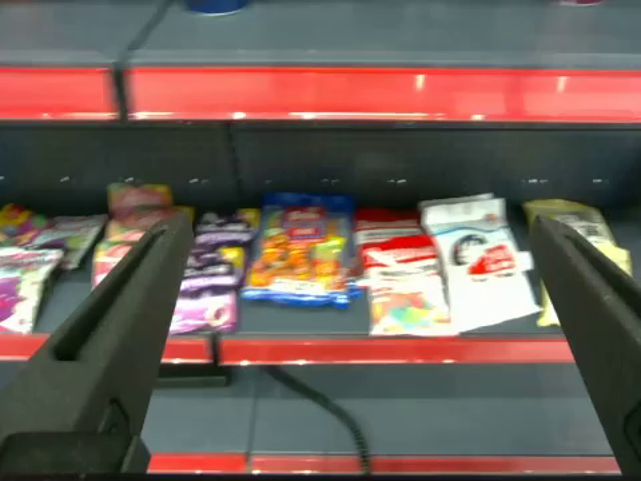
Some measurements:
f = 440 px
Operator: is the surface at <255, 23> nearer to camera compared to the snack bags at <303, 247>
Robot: Yes
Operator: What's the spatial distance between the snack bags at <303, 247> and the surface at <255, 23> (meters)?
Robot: They're about 0.370m apart.
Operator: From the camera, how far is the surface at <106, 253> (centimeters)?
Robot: That's 69.8cm.
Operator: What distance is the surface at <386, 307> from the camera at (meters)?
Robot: The camera is 0.645m from the surface at <386, 307>.
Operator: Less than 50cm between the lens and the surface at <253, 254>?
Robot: No
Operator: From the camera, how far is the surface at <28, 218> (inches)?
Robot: Roughly 31.3in from the viewpoint.
